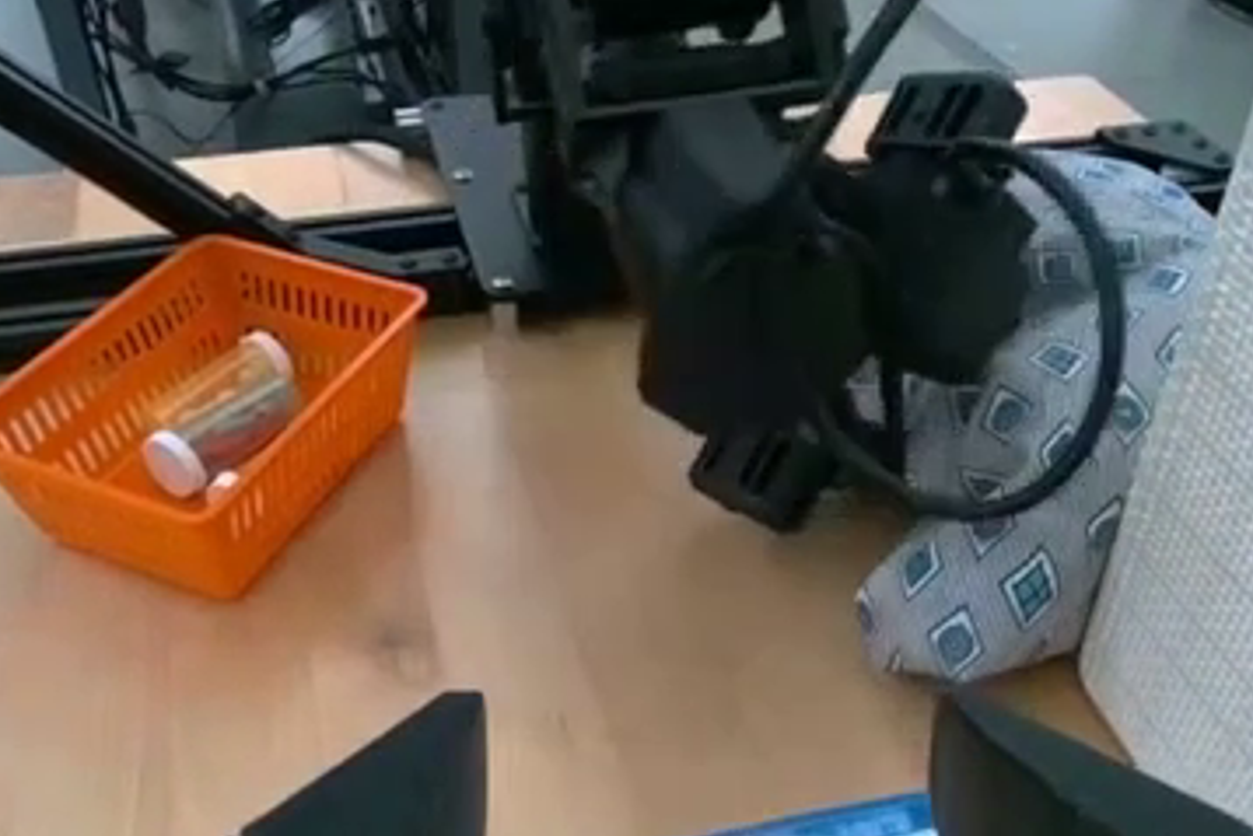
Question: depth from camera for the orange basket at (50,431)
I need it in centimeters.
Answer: About 42.8 cm.

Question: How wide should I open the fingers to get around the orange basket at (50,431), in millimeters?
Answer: roughly 156 mm

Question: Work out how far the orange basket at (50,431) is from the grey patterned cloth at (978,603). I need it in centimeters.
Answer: Straight line: 34.2 cm.

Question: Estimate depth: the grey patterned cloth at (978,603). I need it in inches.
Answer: Looks like 14.1 in.

